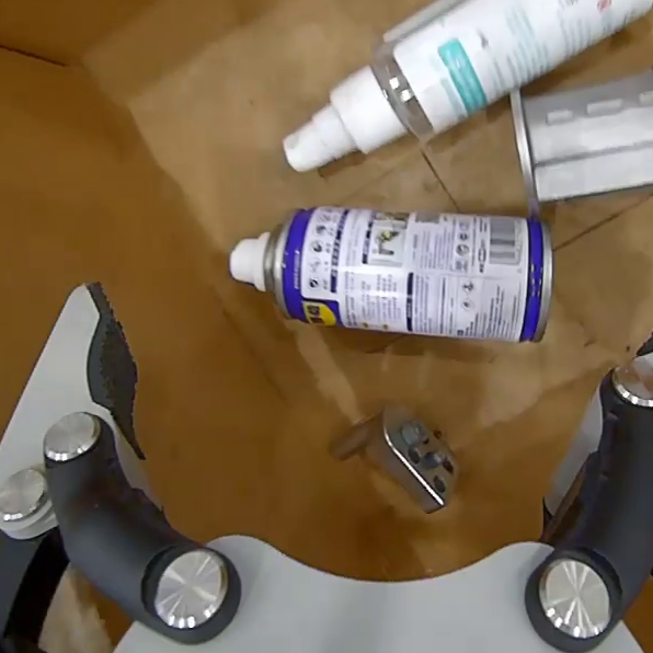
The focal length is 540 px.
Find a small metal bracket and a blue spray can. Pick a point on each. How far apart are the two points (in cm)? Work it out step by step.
Small metal bracket: at (412, 456), depth ≈ 20.4 cm
Blue spray can: at (417, 271), depth ≈ 17.4 cm
Offset in the image plane ≈ 7.1 cm
Depth offset = 20.4 − 17.4 = 3.0 cm
Straight-line distance = √(offset in the image plane² + depth offset²) = √(7.1² + 3.0²) = 7.7 cm
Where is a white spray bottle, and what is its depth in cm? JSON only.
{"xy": [516, 27], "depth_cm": 16.8}
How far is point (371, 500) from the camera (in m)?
0.23
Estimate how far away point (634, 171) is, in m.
0.17
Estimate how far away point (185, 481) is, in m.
0.17
